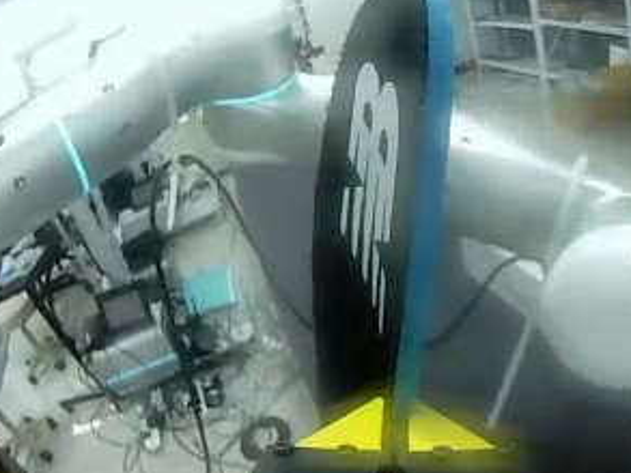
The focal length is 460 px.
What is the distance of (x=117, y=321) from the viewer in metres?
1.880

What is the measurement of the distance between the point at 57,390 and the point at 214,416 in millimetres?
1182

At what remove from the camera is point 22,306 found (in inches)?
87.81

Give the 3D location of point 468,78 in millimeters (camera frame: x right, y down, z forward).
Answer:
(1703, -1838, 4799)

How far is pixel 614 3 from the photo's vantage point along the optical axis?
2681mm

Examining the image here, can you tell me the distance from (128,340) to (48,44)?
1.349 meters

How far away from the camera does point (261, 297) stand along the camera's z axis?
7.632 ft

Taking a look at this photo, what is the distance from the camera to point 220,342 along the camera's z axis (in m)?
2.045

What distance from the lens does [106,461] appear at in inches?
66.59

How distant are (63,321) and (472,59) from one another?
4884mm

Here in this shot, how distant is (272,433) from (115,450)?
0.790 meters

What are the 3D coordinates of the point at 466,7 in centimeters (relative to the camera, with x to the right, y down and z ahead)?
(162.0, -264.3, 452.1)

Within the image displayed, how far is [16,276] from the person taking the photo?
63.94 inches

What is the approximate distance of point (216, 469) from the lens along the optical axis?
1.519 meters

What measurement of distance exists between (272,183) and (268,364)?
831 millimetres

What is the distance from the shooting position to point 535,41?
4.165 metres

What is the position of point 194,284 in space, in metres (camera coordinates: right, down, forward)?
(-0.673, 0.263, 2.456)

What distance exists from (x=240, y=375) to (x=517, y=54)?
4.612 metres
